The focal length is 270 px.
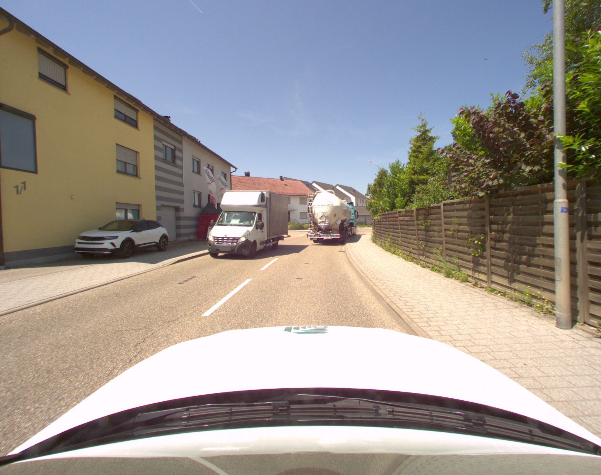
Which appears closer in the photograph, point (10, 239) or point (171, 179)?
point (10, 239)

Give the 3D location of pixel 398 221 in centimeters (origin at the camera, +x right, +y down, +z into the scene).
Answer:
(384, -62, 1055)

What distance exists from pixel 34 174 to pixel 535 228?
13922 mm

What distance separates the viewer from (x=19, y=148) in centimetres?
889

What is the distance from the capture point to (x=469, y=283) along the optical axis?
5.79 metres

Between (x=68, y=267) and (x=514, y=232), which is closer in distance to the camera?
(x=514, y=232)

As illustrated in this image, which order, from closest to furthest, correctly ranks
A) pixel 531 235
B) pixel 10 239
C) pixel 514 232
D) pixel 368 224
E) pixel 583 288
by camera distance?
pixel 583 288 < pixel 531 235 < pixel 514 232 < pixel 10 239 < pixel 368 224

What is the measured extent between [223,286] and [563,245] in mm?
6284

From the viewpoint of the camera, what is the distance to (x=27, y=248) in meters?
9.17

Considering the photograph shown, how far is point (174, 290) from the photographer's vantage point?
6.33 meters

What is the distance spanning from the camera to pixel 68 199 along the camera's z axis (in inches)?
418

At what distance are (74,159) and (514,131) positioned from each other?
14.3 meters

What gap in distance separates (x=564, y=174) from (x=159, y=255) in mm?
13016

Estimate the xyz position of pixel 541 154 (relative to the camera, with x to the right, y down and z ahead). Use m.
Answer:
(3.41, -1.17, 3.74)

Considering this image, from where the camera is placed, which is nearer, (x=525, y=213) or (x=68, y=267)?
(x=525, y=213)

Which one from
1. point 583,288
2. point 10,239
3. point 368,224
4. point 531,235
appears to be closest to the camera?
point 583,288

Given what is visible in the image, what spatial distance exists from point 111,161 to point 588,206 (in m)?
16.2

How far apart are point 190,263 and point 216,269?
1854mm

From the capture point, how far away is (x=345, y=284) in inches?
272

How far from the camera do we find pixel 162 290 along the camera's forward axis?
6293 millimetres

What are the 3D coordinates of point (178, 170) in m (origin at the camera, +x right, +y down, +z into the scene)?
(-8.75, -4.78, 19.26)

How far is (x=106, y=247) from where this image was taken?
1010 cm

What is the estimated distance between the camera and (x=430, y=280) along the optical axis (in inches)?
249
